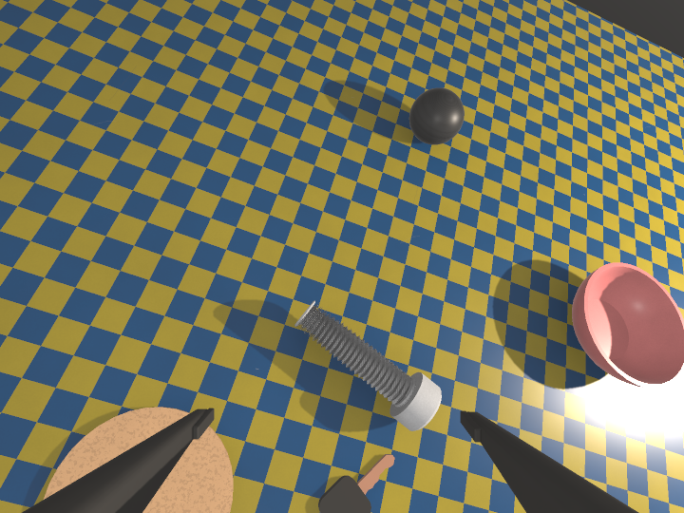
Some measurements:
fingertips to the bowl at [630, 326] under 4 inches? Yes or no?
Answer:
No.
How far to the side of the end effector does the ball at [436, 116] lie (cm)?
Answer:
Right 7.3 centimetres.
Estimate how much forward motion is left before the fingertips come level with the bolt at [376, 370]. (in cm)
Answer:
6.6 centimetres.
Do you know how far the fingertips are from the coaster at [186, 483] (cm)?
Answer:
10.2 centimetres.
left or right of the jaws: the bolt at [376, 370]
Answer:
Right.
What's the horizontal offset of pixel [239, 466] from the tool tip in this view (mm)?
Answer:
Left 54 millimetres.
